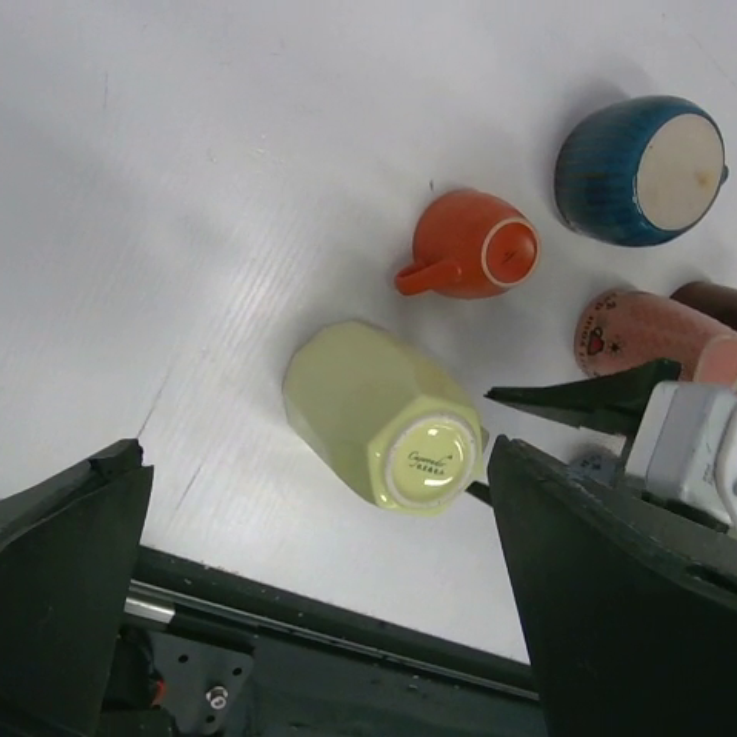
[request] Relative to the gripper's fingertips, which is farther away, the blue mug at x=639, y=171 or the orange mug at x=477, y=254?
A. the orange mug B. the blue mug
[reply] B.
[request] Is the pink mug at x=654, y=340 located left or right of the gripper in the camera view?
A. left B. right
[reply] B.
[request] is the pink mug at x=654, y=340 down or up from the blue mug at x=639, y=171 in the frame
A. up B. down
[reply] B.
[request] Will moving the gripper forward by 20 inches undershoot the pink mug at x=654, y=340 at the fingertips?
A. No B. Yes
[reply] A.
